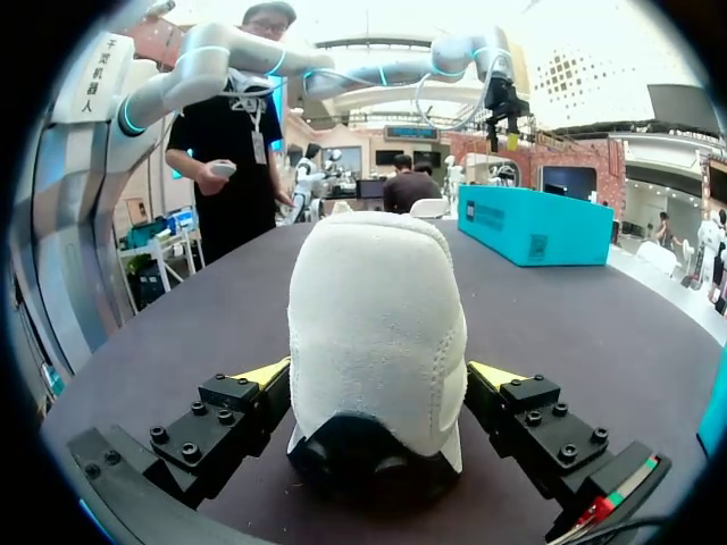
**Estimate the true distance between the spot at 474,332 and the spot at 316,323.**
0.196 meters

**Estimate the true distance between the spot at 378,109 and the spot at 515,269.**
7.427 meters

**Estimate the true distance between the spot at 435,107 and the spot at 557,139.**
3.543 meters

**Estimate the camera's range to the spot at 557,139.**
4.295 meters

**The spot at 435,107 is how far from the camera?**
5.333 meters

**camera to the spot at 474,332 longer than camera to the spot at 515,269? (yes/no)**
no

